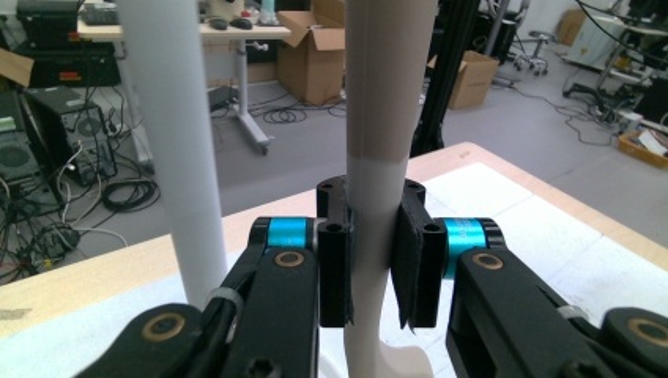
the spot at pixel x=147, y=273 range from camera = 0.42 m
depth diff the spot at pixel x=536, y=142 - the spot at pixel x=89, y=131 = 1.12 m
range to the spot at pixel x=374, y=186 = 0.08 m
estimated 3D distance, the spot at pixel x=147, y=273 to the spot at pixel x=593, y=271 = 0.62 m
